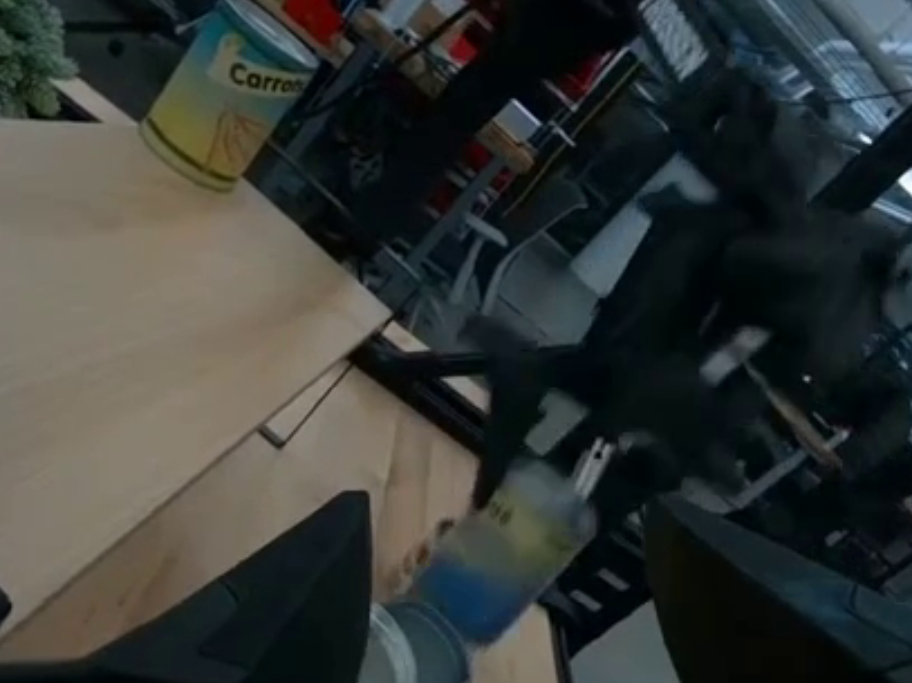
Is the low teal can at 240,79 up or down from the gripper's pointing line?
up
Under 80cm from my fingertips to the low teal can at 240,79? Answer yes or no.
yes
